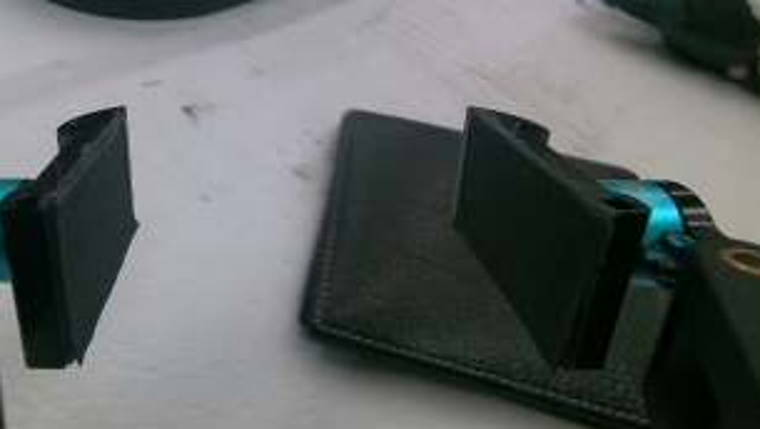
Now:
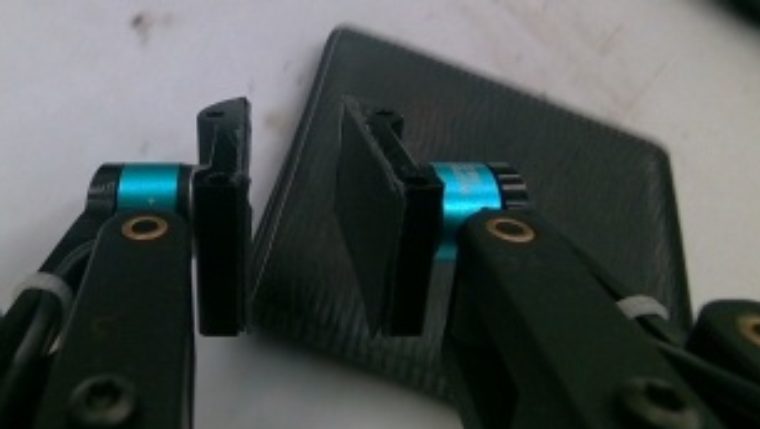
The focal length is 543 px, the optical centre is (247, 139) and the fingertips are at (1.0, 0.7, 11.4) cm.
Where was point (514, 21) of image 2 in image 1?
[487, 85]
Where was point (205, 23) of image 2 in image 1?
[240, 106]
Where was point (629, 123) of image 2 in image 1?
[597, 154]
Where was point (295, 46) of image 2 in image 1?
[313, 116]
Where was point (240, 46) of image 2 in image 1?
[269, 120]
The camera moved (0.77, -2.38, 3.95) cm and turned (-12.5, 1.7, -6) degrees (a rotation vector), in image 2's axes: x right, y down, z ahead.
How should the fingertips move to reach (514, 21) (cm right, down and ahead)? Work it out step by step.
Match in image 1: (487, 85)
Lens distortion: small
Without the rotation = (487, 85) rotated by (12.5, -1.7, 6) degrees = (488, -12)
Shift in y = -12 − 21 = -33 px
Pixels from centre = -12 − 139 = -151 px
Depth = (focal length × move down − pixels from centre × move ahead) ÷ shift = (543 × (-2.38) − (-151) × 3.95) ÷ (-33) = (-1292.34 − (-596.45)) ÷ (-33) = -695.89 ÷ (-33) = 21.1 cm
Right of the camera = (x − centre x) × depth ÷ focal length = (514 − 247) × 21.1 ÷ 543 = 10.4 cm
Down from the camera = (y − centre y) × depth ÷ focal length = (21 − 139) × 21.1 ÷ 543 = -4.6 cm
Offset = (right, down, depth) − fingertips = (10.4, -4.6, 21.1) − (1.0, 0.7, 11.4) = (9.4, -5.3, 9.7) cm
Would closing now pinch that exact spot? no
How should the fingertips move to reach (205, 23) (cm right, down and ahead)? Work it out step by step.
Match in image 1: (240, 106)
Lens distortion: small
Without the rotation = (240, 106) rotated by (12.5, -1.7, 6) degrees = (233, -18)
Shift in y = -18 − 23 = -41 px
Pixels from centre = -18 − 139 = -157 px
Depth = (focal length × move down − pixels from centre × move ahead) ÷ shift = (543 × (-2.38) − (-157) × 3.95) ÷ (-41) = (-1292.34 − (-620.15)) ÷ (-41) = -672.19 ÷ (-41) = 16.4 cm
Right of the camera = (x − centre x) × depth ÷ focal length = (205 − 247) × 16.4 ÷ 543 = -1.3 cm
Down from the camera = (y − centre y) × depth ÷ focal length = (23 − 139) × 16.4 ÷ 543 = -3.5 cm
Offset = (right, down, depth) − fingertips = (-1.3, -3.5, 16.4) − (1.0, 0.7, 11.4) = (-2.3, -4.2, 5.0) cm
Would closing now pinch that exact spot? no
